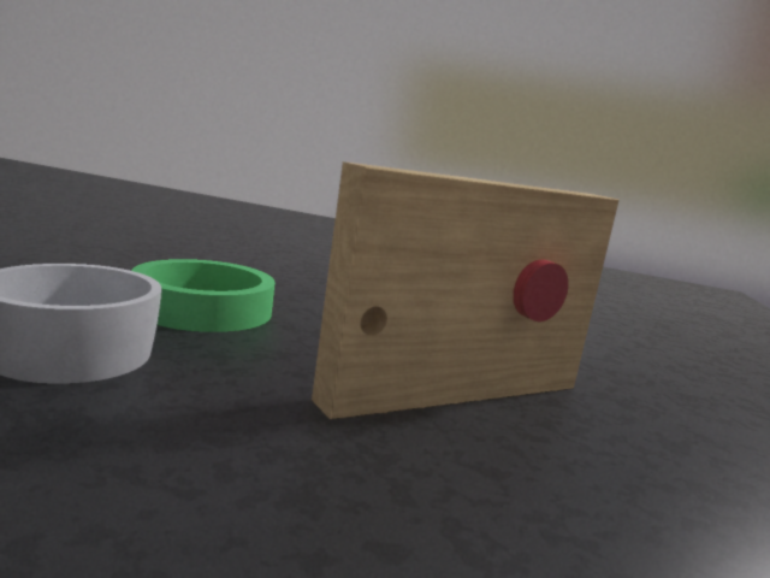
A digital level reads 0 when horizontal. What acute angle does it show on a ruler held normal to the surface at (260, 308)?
0 deg

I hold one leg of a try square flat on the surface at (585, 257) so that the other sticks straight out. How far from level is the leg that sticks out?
0 deg

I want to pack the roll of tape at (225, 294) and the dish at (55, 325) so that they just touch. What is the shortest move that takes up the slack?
1 inch

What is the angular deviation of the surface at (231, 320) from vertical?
0 deg

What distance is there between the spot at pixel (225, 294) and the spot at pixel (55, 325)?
5 inches

